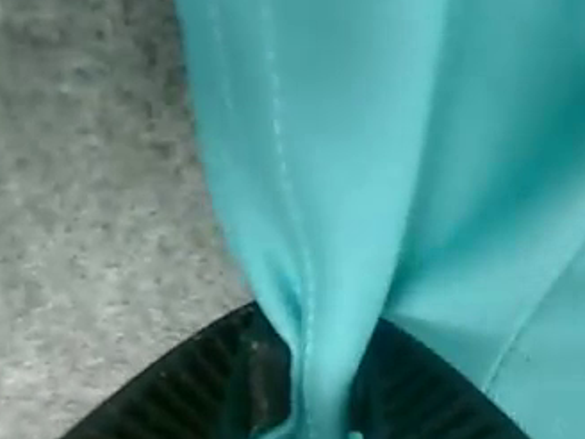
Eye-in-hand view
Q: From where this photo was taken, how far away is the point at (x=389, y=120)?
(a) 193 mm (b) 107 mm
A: (b)
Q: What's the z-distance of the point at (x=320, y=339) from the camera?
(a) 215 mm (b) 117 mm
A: (b)
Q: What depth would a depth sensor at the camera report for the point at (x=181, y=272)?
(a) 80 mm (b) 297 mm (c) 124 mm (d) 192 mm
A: (c)
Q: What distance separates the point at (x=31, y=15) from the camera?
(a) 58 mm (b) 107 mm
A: (b)
